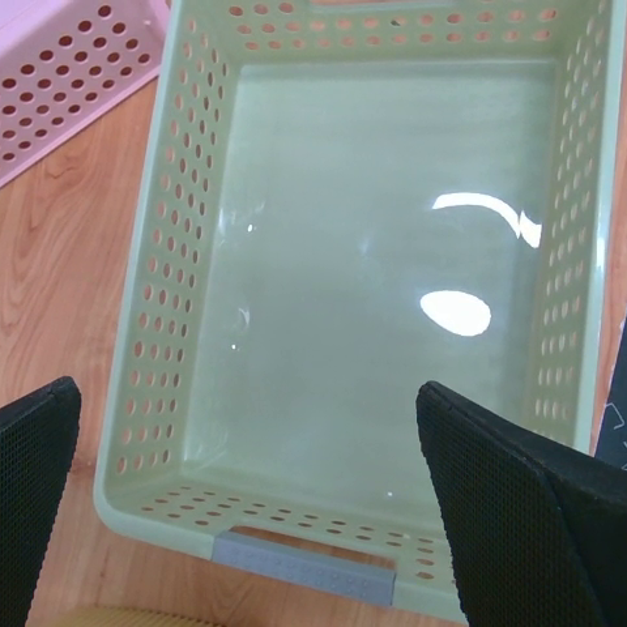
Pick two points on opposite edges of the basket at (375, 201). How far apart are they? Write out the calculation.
Actual size ≈ 20.9 cm
Edge pixels: (132, 248), (599, 319)
Size in pixels = sqrt((599 - 132)^2 + (319 - 248)^2) = 472 px
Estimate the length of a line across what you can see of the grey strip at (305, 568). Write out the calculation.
Actual size ≈ 7.8 cm
Edge pixels: (213, 546), (392, 589)
Size in pixels = sqrt((392 - 213)^2 + (589 - 546)^2) = 184 px
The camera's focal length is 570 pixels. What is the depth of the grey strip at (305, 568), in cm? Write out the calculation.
Distance = focal length * actual size / size in pixels = 570 * 7.8 / 184 = 24.2 cm
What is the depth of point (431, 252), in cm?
31.9
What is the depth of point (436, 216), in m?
0.32
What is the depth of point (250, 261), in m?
0.35
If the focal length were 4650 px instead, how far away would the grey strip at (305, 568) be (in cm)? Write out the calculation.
Distance = focal length * actual size / size in pixels = 4650 * 7.8 / 184 = 197.1 cm
